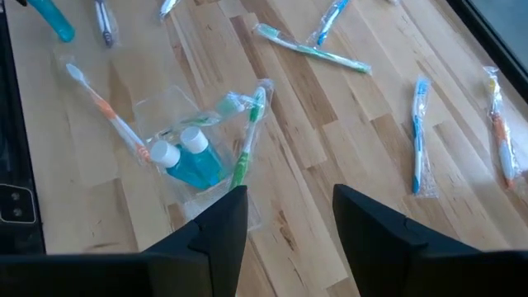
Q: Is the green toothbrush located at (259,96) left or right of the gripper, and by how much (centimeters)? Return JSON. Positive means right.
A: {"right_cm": -1.8}
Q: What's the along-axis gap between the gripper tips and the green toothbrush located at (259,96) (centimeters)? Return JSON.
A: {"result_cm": 12.1}
